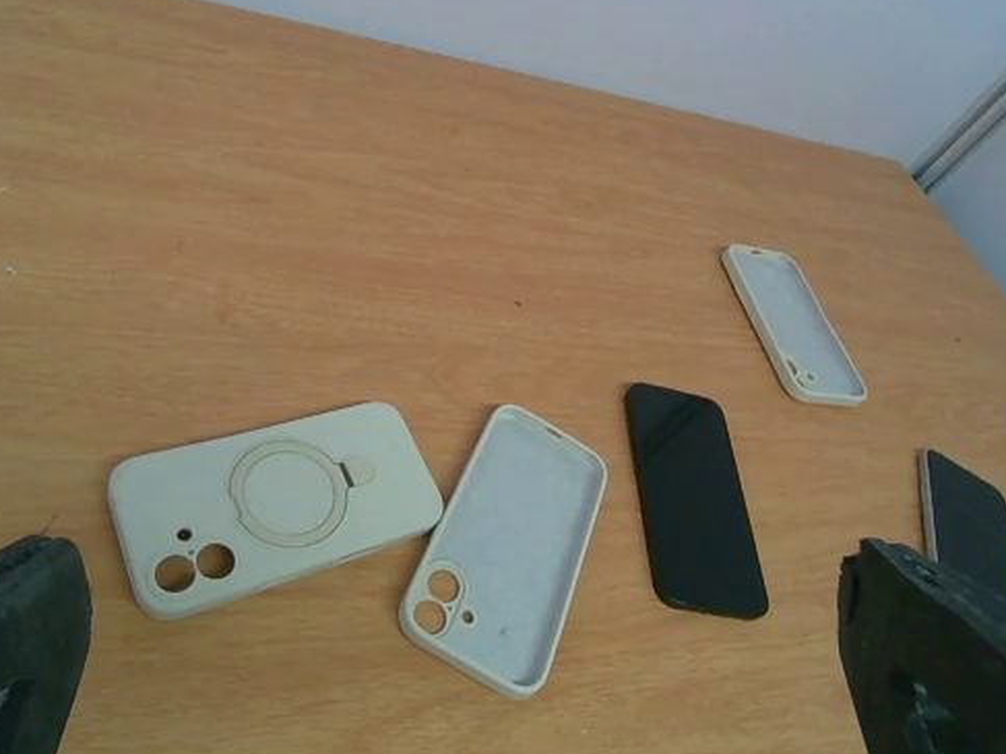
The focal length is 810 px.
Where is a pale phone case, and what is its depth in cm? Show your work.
Pixel: (224, 519)
Edges: (121, 549), (417, 450)
Apparent size = sqrt((417 - 121)^2 + (549 - 450)^2) = 312 px
Physical size: about 14.9 cm
Distance = focal length * physical size / apparent size = 810 * 14.9 / 312 = 38.7 cm
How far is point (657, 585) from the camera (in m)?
0.436
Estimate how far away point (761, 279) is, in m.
0.666
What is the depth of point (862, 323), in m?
0.692
